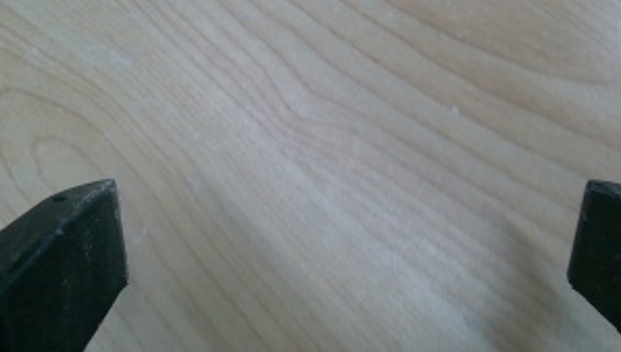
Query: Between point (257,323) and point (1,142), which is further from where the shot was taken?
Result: That would be point (1,142).
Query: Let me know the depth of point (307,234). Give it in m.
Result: Estimated at 0.111 m.
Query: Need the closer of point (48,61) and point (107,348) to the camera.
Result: Looks like point (107,348).
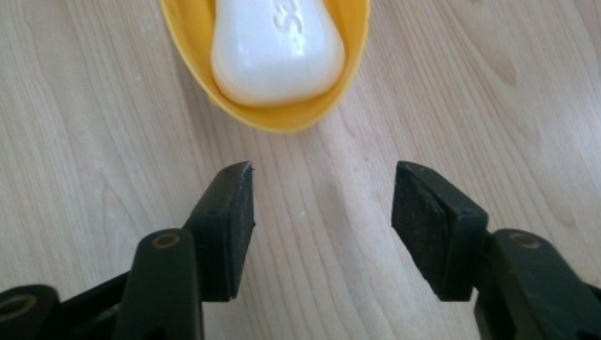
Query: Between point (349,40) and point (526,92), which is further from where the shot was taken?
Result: That would be point (526,92).
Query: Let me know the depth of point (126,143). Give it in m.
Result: Estimated at 0.159 m.
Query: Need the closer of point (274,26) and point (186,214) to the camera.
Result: Looks like point (274,26).
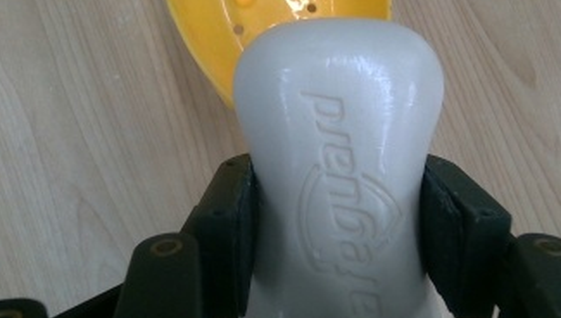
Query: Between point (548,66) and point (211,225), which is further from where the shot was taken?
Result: That would be point (548,66).
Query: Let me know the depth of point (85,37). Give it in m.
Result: Estimated at 0.180 m.
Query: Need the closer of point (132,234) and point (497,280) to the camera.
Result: Looks like point (497,280).
